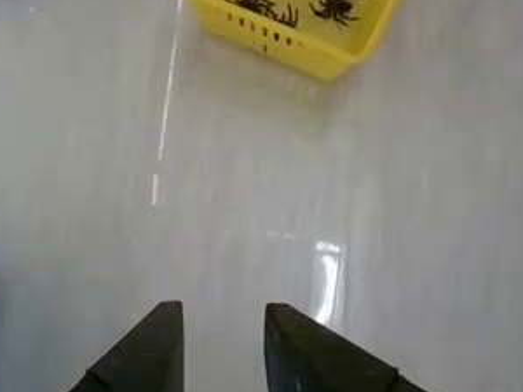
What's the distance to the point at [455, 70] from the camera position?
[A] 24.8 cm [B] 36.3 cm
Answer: [B] 36.3 cm
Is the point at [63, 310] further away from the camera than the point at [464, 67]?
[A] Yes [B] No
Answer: [B] No
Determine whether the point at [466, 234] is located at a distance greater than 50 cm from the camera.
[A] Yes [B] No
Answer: [B] No
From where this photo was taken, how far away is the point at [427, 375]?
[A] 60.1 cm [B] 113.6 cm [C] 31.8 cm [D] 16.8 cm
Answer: [C] 31.8 cm
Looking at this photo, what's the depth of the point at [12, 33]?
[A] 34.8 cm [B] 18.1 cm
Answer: [A] 34.8 cm
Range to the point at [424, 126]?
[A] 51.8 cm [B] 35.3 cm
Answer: [B] 35.3 cm
